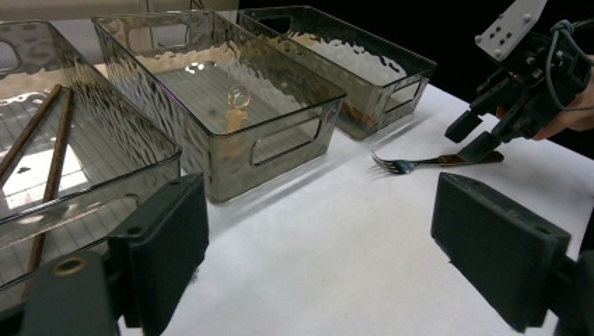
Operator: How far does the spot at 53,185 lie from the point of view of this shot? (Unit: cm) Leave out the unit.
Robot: 24.3
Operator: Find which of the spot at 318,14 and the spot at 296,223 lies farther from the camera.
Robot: spot at 318,14
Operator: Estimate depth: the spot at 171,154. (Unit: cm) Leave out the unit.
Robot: 21.0
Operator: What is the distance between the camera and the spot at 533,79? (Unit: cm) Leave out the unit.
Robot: 29.4
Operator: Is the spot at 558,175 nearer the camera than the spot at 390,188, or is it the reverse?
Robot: spot at 390,188
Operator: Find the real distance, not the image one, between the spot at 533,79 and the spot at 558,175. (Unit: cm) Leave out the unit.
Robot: 18.9
